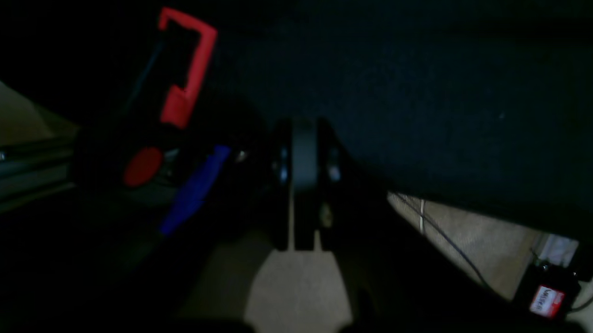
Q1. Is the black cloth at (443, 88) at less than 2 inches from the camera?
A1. no

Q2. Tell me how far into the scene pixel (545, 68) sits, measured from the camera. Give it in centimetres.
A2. 10.2 centimetres

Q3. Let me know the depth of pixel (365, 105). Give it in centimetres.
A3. 12.9 centimetres

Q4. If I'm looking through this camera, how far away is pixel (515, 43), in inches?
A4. 4.1 inches

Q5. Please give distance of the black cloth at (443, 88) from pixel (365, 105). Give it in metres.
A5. 0.030 metres

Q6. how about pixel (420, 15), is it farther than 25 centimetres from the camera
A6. no

